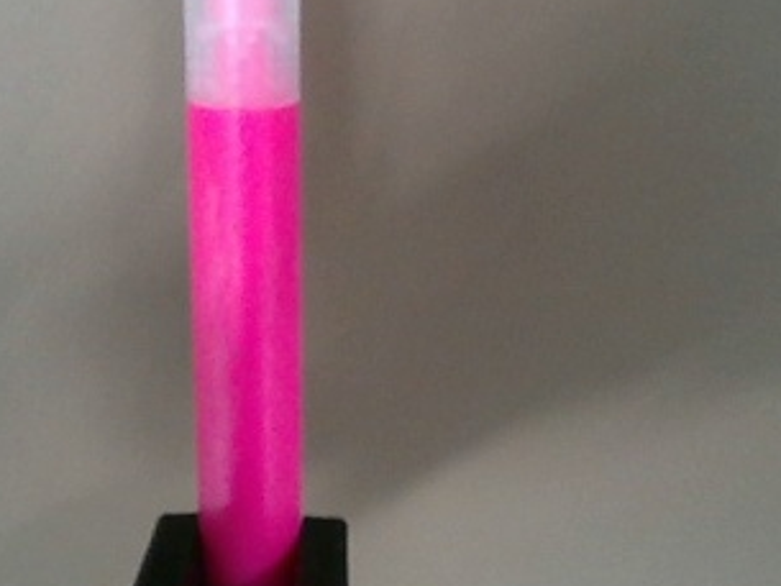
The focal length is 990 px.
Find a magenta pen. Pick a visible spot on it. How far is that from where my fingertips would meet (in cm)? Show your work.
Where the fingertips would meet: at (256, 579), depth ≈ 16.4 cm
Magenta pen: at (249, 344), depth ≈ 13.2 cm
Forward = object depth − fingertip depth = 13.2 − 16.4 = -3.2 cm
Right of the fingertips ≈ 0.1 cm
Down from the fingertips ≈ -4.3 cm
Total distance = √(forward² + right² + down²) = √((-3.2)² + 0.1² + (-4.3)²) = 5.4 cm
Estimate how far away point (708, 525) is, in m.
0.19
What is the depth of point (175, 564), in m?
0.14
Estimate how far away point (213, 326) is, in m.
0.13
